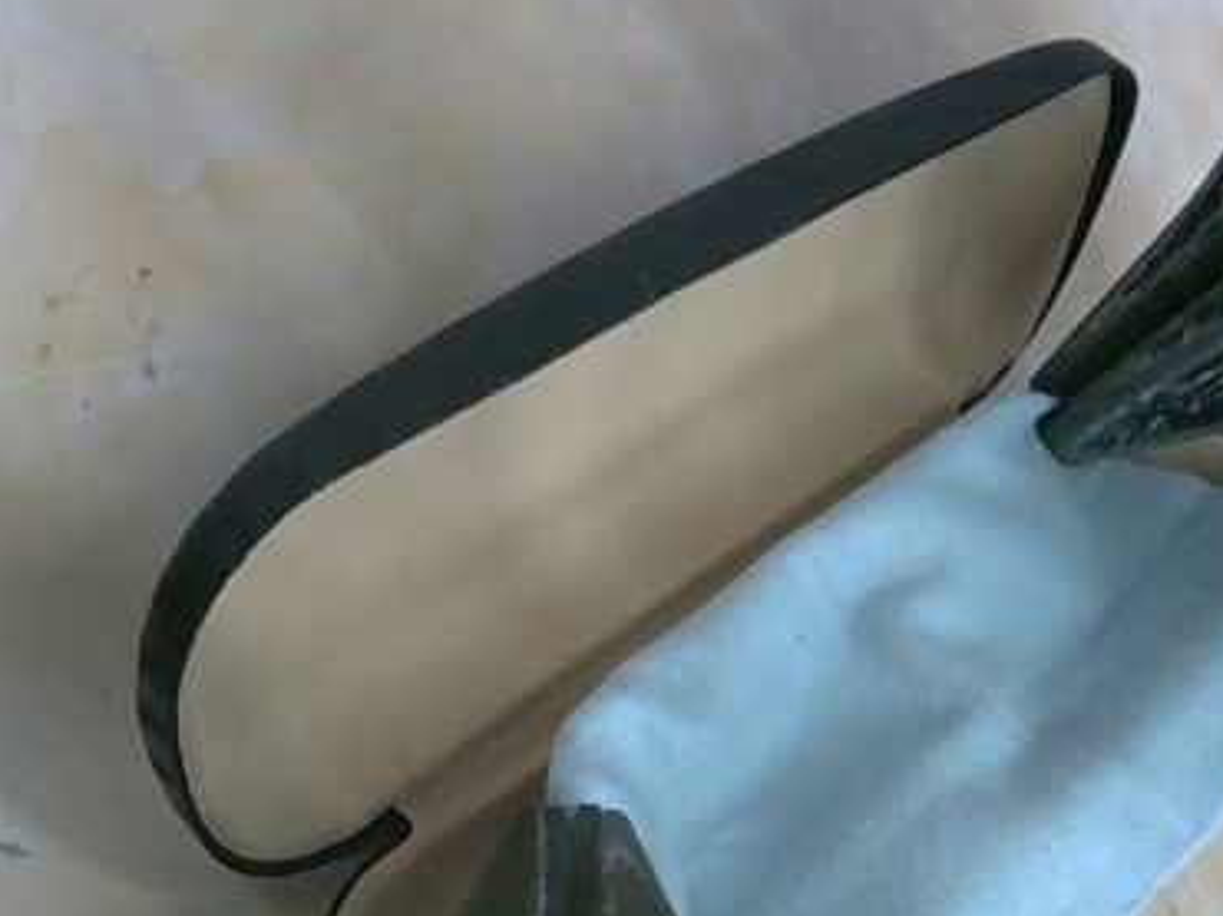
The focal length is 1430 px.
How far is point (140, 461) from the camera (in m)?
0.17
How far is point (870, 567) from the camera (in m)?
0.18
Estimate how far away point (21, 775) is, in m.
0.16
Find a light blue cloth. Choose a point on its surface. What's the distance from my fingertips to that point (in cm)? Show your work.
Where the fingertips would meet: at (571, 848), depth: about 14.9 cm
Light blue cloth: at (923, 752), depth: about 17.1 cm
Forward = object depth - fingertip depth = 17.1 - 14.9 = 2.2 cm
Right of the fingertips: about 4.2 cm
Down from the fingertips: about -0.8 cm
Straight-line distance = sqrt(forward^2 + right^2 + down^2) = sqrt(2.2^2 + 4.2^2 + (-0.8)^2) = 4.8 cm
